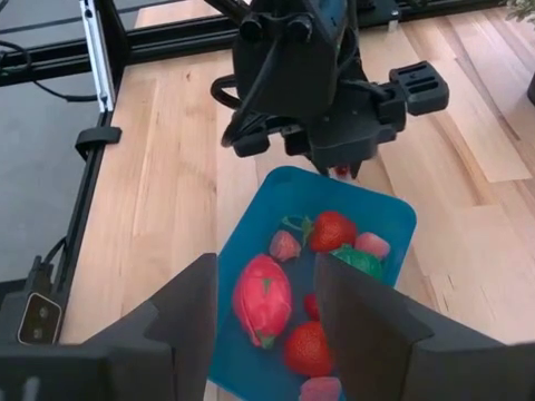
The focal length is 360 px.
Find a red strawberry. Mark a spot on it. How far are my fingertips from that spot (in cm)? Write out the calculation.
Where the fingertips would meet: pixel (273, 264), depth ≈ 10.9 cm
Red strawberry: pixel (263, 291), depth ≈ 28.3 cm
Forward = object depth - fingertip depth = 28.3 - 10.9 = 17.4 cm
Right of the fingertips ≈ 0.9 cm
Down from the fingertips ≈ 5.1 cm
Total distance = √(forward² + right² + down²) = √(17.4² + 0.9² + 5.1²) = 18.2 cm
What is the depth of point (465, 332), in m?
0.061
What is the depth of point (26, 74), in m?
0.595
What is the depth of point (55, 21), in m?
2.619
